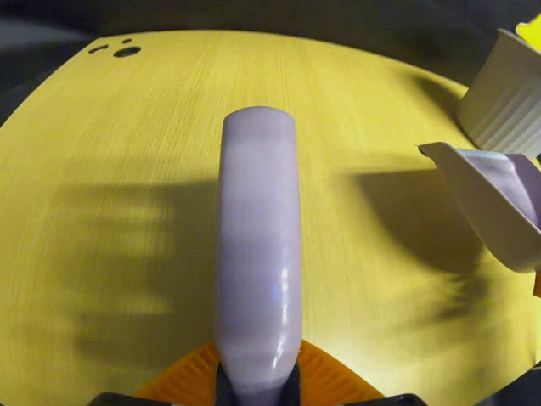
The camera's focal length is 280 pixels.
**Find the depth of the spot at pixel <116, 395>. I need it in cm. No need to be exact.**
The depth is 6 centimetres.

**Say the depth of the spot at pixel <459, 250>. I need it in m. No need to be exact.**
That's 0.25 metres.

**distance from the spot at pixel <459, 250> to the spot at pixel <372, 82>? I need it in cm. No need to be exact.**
About 35 centimetres.

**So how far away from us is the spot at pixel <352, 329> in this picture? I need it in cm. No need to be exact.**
The spot at pixel <352, 329> sits about 19 centimetres away.

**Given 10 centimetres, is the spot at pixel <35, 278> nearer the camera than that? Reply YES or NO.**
NO

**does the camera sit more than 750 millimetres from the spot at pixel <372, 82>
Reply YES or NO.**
NO

